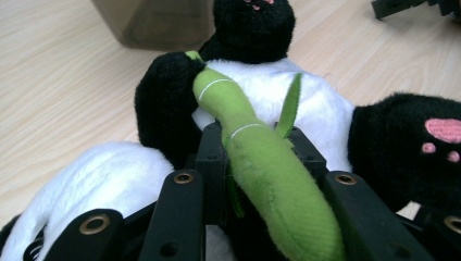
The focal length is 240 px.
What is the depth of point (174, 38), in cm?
27.1
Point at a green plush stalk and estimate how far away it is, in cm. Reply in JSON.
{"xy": [261, 168], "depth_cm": 7.0}
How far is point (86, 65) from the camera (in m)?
0.281
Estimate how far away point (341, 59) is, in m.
0.279
